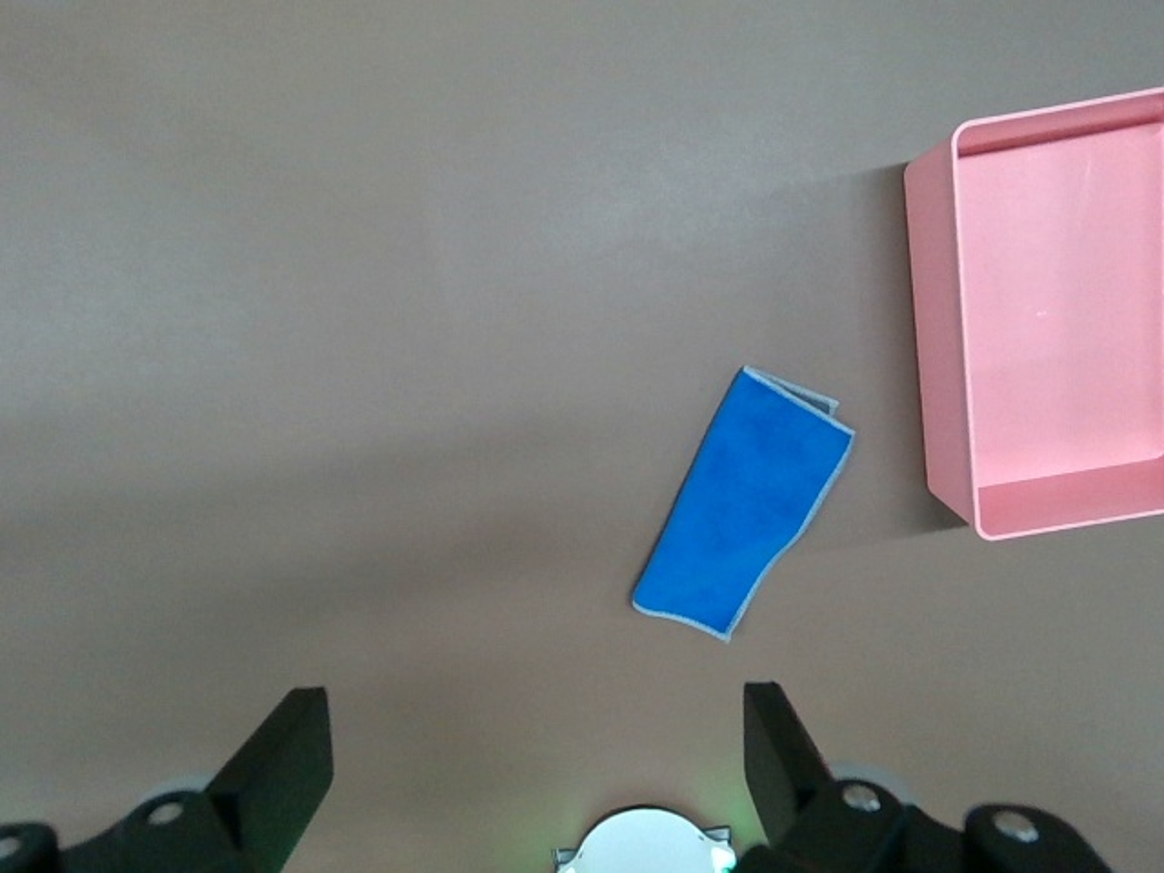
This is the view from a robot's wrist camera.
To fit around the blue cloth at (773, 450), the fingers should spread 11.9 centimeters.
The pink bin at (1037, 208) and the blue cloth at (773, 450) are 30.7 centimeters apart.
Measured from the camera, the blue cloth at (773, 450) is 64.2 centimeters away.
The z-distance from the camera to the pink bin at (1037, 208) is 60.4 centimeters.
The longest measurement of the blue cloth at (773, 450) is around 24.5 centimeters.
